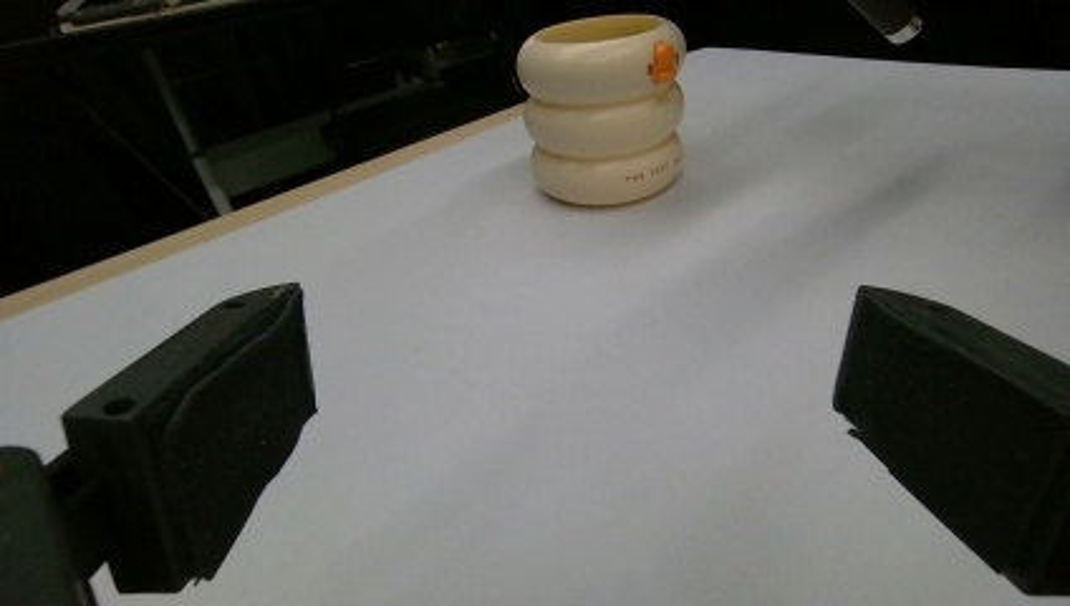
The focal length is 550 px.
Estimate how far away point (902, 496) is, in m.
0.175
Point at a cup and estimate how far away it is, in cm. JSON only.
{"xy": [599, 64], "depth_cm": 30.6}
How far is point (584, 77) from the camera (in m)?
0.310
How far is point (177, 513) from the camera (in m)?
0.061
